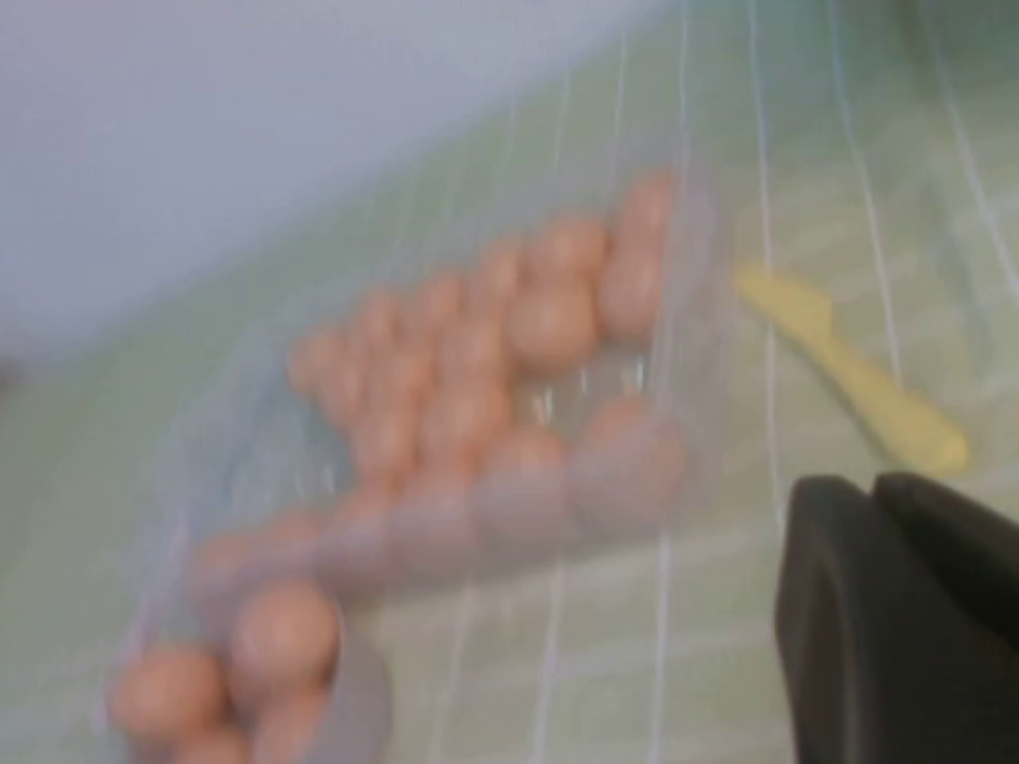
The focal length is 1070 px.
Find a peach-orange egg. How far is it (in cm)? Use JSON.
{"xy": [632, 277], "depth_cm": 46.3}
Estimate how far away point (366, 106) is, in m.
0.82
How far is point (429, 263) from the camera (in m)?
0.61
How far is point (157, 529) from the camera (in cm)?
70.4
